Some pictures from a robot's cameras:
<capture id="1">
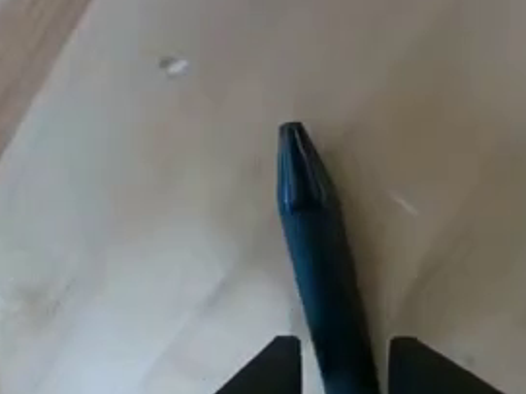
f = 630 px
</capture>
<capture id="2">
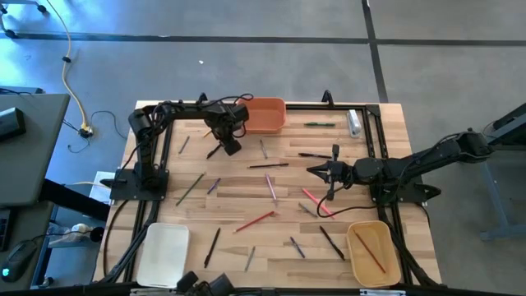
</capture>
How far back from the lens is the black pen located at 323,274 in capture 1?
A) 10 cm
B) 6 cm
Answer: A
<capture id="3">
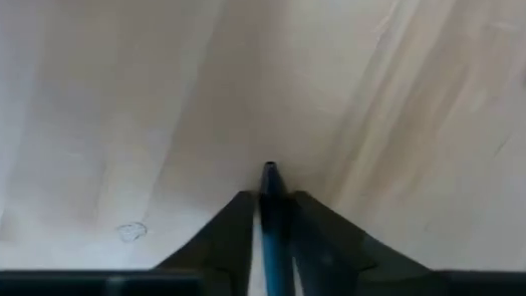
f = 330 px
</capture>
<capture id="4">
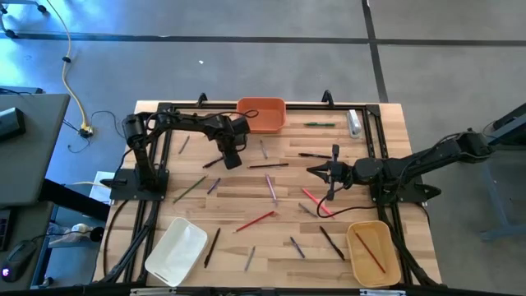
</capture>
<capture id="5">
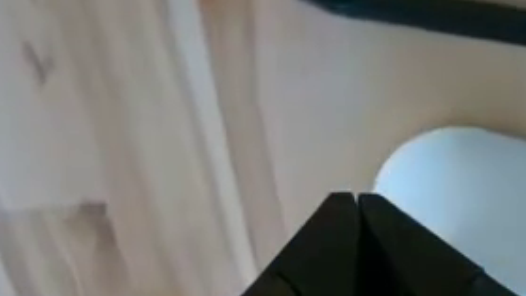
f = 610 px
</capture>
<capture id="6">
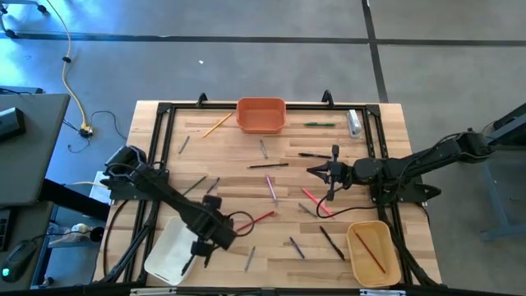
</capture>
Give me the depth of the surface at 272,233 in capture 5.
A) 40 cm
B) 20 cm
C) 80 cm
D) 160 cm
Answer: B
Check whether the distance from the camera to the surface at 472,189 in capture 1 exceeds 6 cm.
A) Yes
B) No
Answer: A
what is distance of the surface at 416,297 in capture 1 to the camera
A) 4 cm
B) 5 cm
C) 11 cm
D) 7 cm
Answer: C
